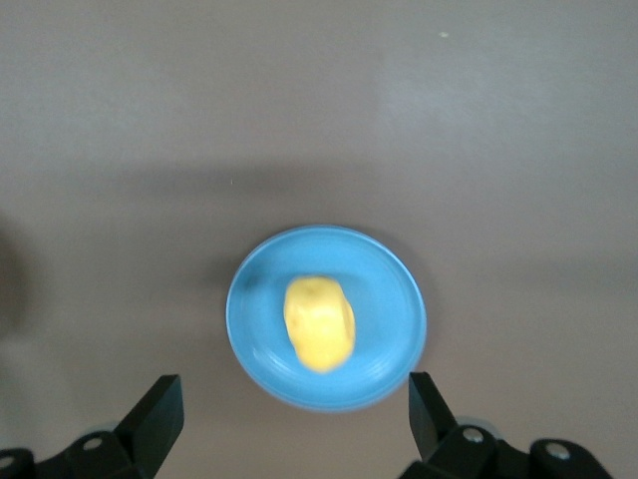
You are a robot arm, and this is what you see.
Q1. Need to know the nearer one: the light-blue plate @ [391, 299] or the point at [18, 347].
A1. light-blue plate @ [391, 299]

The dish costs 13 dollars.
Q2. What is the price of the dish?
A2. 13 dollars

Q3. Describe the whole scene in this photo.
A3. A round blue dish holds a single yellow, potato-like object. Black gripper fingers reach in from the bottom edge, and the rest of the view is mostly empty with soft shadows.

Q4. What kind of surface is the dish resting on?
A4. A plain, smooth grey surface

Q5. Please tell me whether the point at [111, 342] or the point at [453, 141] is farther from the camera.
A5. point at [111, 342]

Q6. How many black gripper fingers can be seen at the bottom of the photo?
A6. Two

